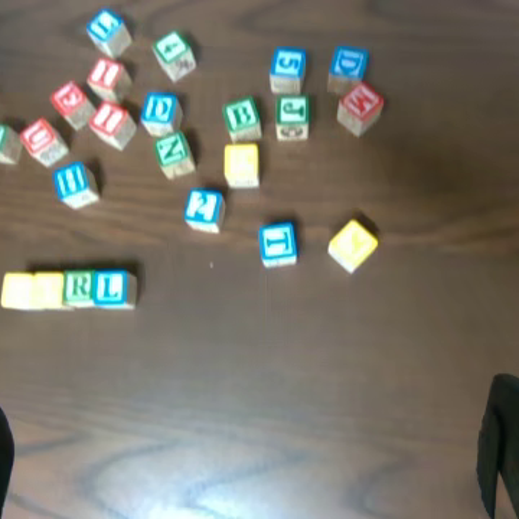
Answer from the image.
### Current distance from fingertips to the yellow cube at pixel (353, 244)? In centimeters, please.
32.4

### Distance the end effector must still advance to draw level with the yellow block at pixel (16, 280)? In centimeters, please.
31.2

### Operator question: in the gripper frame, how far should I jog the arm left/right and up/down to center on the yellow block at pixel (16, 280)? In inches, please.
8.0 left / 5.0 down

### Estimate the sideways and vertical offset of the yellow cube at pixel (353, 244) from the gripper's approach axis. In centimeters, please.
10.2 right / 8.4 down

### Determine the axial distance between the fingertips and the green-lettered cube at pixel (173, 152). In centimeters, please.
36.8

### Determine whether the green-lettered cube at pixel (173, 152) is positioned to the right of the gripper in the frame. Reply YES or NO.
NO

